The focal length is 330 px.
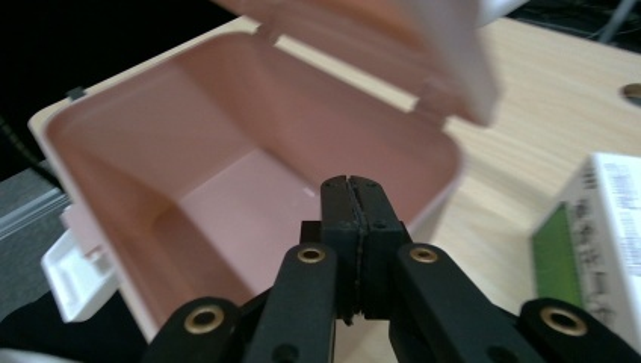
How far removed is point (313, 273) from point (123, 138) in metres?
0.238

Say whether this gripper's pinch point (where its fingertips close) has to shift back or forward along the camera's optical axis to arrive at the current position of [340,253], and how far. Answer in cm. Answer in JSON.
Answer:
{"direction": "back", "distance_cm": 3.2}

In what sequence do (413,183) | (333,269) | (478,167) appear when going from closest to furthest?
(333,269) → (413,183) → (478,167)

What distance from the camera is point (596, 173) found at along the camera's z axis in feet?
0.623

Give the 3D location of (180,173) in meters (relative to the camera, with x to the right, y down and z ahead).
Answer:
(-0.128, -0.008, 0.302)

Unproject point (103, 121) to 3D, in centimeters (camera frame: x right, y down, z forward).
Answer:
(-15.2, -4.3, 23.0)

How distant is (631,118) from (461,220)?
0.232 m

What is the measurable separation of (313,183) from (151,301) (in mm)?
195

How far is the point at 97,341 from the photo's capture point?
0.308m

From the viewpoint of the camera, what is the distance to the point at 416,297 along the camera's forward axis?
6.0 centimetres

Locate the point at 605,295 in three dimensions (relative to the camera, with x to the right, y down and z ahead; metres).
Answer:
(0.142, 0.056, 0.162)

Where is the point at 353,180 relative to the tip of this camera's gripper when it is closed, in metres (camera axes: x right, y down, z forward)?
(0.003, -0.009, 0.001)

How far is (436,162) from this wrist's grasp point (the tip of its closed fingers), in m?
0.092

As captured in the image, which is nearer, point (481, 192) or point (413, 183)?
point (413, 183)

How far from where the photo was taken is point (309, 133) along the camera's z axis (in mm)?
283

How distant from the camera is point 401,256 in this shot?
0.071 meters

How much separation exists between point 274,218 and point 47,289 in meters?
0.979

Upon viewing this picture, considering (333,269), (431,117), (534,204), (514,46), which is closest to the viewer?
(333,269)

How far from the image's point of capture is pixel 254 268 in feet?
0.879

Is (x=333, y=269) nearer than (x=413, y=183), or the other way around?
(x=333, y=269)

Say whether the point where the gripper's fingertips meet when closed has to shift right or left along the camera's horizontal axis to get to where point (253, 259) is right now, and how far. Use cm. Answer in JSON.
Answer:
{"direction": "left", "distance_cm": 6.4}

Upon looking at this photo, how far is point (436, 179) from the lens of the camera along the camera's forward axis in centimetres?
18.8

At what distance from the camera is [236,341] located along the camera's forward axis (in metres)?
0.055

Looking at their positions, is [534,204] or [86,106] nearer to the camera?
[86,106]

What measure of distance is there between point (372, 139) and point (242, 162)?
6.56 inches

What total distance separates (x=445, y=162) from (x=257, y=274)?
170 mm

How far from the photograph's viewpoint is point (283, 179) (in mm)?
323
